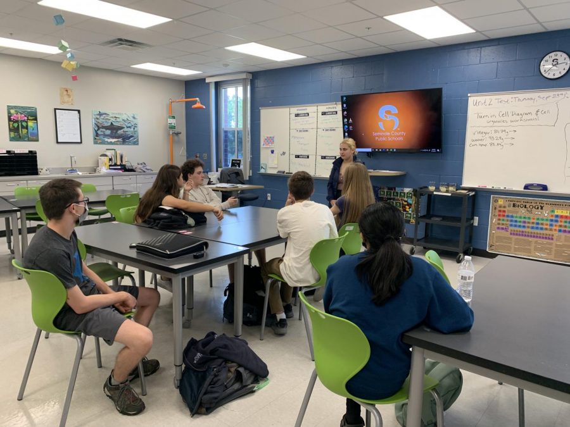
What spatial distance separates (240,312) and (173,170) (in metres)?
1.25

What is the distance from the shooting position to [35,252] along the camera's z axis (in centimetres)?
191

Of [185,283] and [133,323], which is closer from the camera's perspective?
[133,323]

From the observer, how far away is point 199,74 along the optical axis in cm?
802

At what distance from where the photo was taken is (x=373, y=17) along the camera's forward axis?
433cm

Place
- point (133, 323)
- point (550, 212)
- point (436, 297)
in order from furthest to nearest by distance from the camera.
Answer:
point (550, 212), point (133, 323), point (436, 297)

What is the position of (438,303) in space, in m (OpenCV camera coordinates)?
(0.51, 0.30, 1.38)

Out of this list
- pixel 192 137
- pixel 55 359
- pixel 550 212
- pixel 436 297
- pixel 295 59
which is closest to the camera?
pixel 436 297

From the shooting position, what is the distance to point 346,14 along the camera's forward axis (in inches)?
167

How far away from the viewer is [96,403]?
2.17m

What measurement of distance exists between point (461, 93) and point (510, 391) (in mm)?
4004

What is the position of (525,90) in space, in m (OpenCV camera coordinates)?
(2.82, -1.44, 4.84)

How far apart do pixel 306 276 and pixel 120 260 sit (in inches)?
45.6

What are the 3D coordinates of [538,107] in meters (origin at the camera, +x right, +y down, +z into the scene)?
(2.92, -1.22, 4.77)

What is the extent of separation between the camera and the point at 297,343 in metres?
2.92

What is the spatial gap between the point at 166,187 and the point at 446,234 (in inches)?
157

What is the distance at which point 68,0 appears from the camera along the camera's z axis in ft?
13.2

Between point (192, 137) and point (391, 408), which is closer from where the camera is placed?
point (391, 408)

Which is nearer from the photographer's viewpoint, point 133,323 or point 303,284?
point 133,323

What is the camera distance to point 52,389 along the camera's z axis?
2295mm

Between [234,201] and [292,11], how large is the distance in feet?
6.68

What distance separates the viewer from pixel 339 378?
150cm

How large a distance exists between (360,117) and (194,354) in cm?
468
